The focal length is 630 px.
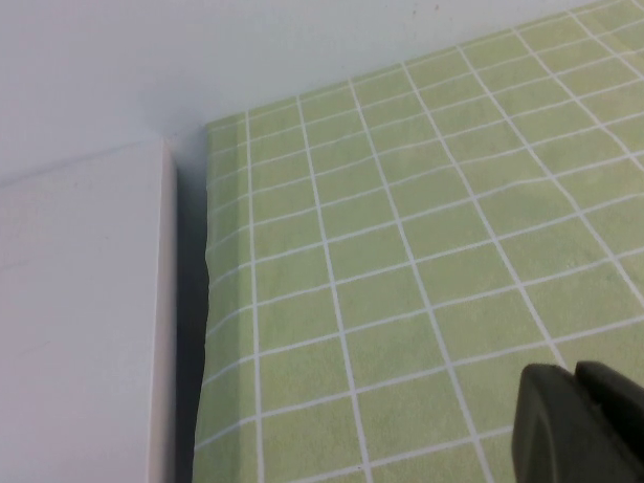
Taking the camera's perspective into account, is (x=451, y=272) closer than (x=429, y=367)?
No

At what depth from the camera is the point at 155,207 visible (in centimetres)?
50.9

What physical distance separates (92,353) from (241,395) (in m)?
0.116

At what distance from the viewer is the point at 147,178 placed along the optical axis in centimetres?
55.1

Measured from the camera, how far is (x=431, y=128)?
0.491 m

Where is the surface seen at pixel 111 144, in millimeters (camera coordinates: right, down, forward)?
(-199, -92, 600)

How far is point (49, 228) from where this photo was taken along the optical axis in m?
0.528

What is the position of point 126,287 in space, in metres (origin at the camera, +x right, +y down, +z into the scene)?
(-0.136, 0.032, 0.439)

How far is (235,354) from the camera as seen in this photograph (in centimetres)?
36.1

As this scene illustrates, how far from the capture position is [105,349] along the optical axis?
0.396 m

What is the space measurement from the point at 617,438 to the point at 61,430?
0.335 metres

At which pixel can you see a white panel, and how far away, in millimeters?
(70,326), 422 millimeters

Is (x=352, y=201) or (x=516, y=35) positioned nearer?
(x=352, y=201)

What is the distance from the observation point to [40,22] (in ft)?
1.692

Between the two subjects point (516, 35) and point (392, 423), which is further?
point (516, 35)

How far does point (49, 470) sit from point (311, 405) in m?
0.143

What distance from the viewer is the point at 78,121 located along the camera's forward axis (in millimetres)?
579

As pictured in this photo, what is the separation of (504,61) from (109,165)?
1.192 feet
